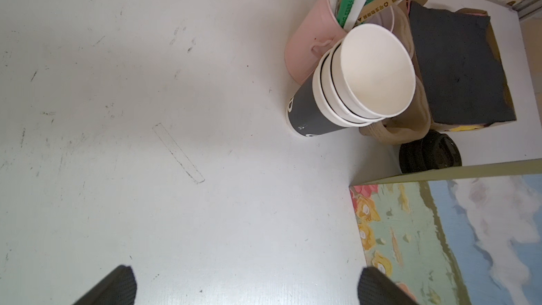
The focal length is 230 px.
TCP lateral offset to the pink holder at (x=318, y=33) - right 9 cm
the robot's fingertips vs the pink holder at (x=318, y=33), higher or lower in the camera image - lower
